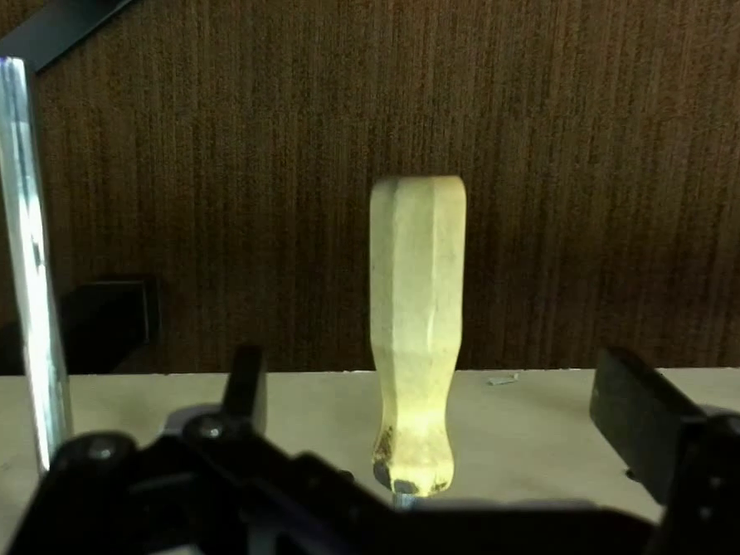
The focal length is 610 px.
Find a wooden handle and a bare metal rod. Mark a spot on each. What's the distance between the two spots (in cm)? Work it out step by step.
Wooden handle: at (419, 275), depth: about 21.0 cm
Bare metal rod: at (30, 249), depth: about 22.7 cm
Offset in the image plane: about 14.2 cm
Depth offset = 22.7 - 21.0 = 1.7 cm
Total distance = sqrt(offset in the image plane^2 + depth offset^2) = sqrt(14.2^2 + 1.7^2) = 14.3 cm
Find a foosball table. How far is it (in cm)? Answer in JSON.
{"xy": [309, 406], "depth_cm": 43.4}
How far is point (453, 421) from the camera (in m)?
0.408
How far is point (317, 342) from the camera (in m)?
1.104
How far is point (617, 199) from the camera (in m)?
1.040
